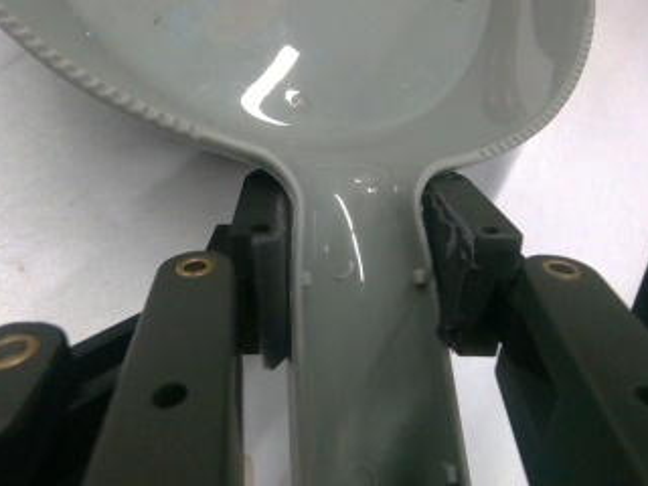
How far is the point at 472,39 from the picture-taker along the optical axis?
133 mm

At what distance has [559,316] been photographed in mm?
62

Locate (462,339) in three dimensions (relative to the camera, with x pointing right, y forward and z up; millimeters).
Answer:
(25, 79, -17)

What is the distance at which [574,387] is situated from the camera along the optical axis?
5.5 centimetres

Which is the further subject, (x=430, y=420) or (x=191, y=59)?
(x=191, y=59)

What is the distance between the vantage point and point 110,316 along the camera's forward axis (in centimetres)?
10.6

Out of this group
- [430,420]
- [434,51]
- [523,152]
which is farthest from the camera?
[523,152]

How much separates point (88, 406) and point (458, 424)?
5.8 centimetres

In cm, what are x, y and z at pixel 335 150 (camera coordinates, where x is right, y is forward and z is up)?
(0.3, 10.1, 2.1)

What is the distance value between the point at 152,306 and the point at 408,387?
0.144 ft

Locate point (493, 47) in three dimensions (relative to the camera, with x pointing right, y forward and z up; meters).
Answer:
(0.050, 0.129, 0.058)

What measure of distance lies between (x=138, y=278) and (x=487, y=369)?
0.329 ft

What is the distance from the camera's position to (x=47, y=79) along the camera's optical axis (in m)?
0.12

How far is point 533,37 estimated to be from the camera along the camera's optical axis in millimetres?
122

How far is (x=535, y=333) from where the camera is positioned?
0.216ft

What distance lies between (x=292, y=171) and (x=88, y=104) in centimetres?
6.8

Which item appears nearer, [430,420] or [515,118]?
[430,420]

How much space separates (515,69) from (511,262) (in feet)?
0.23

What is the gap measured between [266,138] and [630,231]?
143mm

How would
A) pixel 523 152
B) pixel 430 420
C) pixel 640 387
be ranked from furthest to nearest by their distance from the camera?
pixel 523 152, pixel 430 420, pixel 640 387

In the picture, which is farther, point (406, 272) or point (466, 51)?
point (466, 51)

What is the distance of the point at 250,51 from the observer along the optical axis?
0.361 feet

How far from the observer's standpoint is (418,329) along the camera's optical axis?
0.08 m
